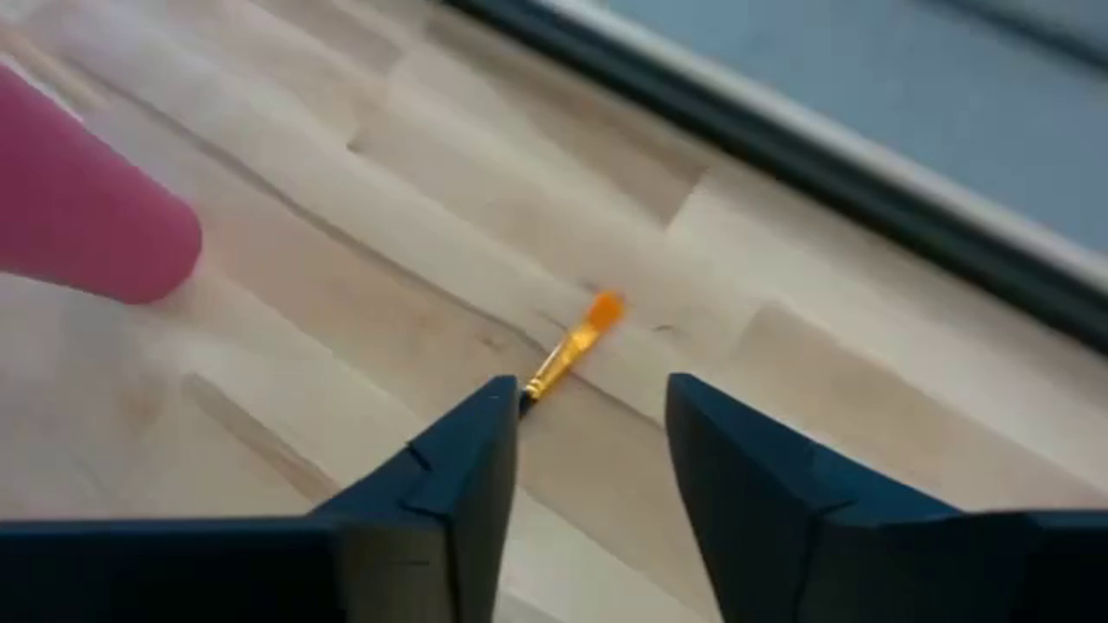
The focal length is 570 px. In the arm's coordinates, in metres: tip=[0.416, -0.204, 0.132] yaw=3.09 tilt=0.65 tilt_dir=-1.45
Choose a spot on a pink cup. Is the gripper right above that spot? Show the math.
Pink cup: at (97, 231)
Going straight down, the gripper lands at: (618, 441)
Gap right in the image ≈ -0.206 m
Gap up in the image ≈ 0.079 m
Image right, in the arm's axes = (cos(yaw), sin(yaw)) = (cos(3.09), sin(3.09)) = (-0.999, 0.052)
Image up, in the arm's axes = (-sin(yaw), cos(yaw)) = (-0.052, -0.999)
Move = gap right · image right + gap up · image up = -0.206 · (-0.999, 0.052) + 0.079 · (-0.052, -0.999) = (0.202, -0.090) m
New position = tip + move = (0.416, -0.204) + (0.202, -0.090) = (0.618, -0.294) m
Distance to move = √(0.202² + (-0.090)²) = 0.221 m
Lined up (within 0.02 m)? 0.221 ≥ 0.02, so no
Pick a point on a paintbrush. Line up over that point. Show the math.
Paintbrush: at (606, 312)
Going straight down, the gripper lands at: (618, 441)
Gap right in the image ≈ -0.004 m
Gap up in the image ≈ 0.057 m
Image right, in the arm's axes = (cos(yaw), sin(yaw)) = (cos(3.09), sin(3.09)) = (-0.999, 0.052)
Image up, in the arm's axes = (-sin(yaw), cos(yaw)) = (-0.052, -0.999)
Move = gap right · image right + gap up · image up = -0.004 · (-0.999, 0.052) + 0.057 · (-0.052, -0.999) = (0.001, -0.057) m
New position = tip + move = (0.416, -0.204) + (0.001, -0.057) = (0.417, -0.261) m
Distance to move = √(0.001² + (-0.057)²) = 0.057 m
Already lined up (within 0.02 m)? 0.057 ≥ 0.02, so no
